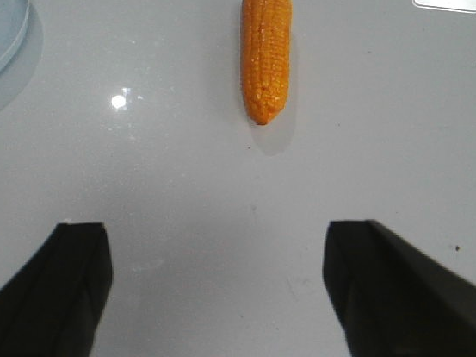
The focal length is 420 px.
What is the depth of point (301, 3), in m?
0.415
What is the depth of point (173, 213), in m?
0.320
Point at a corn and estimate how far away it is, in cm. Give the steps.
Position in the image: (266, 1)
Edge pixels: (241, 51), (288, 53)
Apparent size = √((288 − 241)² + (53 − 51)²) = 47 px
True size ≈ 3.8 cm
Distance = focal length × true size / apparent size = 420 × 3.8 / 47 = 34.0 cm
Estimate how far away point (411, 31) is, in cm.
40.3
